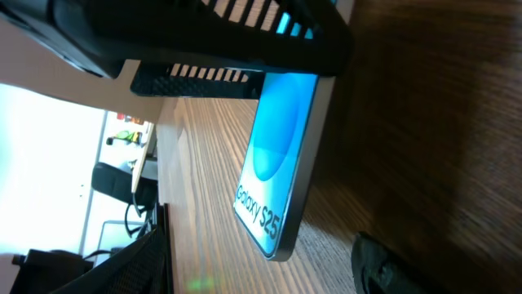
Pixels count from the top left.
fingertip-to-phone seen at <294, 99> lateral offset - right 1.5 centimetres
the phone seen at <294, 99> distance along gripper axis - 3.3 centimetres
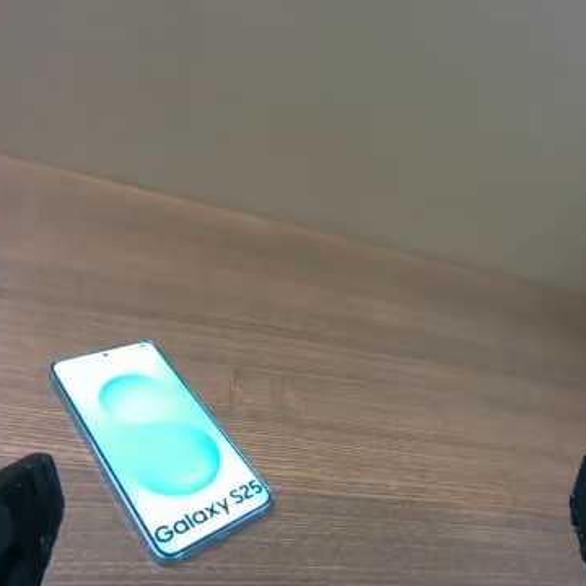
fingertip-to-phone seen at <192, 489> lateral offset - left 6.7 centimetres
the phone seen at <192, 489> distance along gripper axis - 13.3 centimetres
